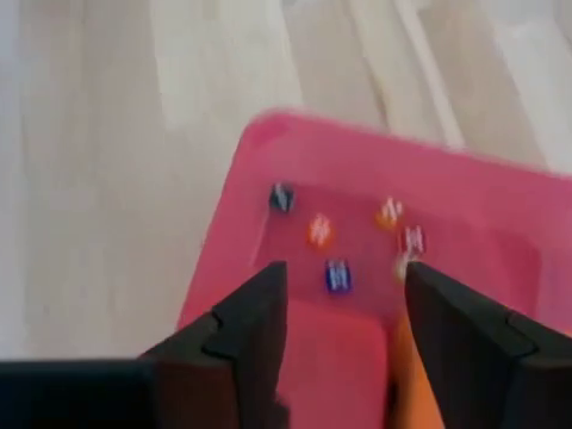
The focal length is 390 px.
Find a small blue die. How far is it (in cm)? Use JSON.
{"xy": [336, 267], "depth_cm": 22.9}
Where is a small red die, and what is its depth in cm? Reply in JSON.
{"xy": [410, 234], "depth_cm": 23.5}
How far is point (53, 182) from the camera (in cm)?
24.8
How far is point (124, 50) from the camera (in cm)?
27.5
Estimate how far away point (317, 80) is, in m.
0.27
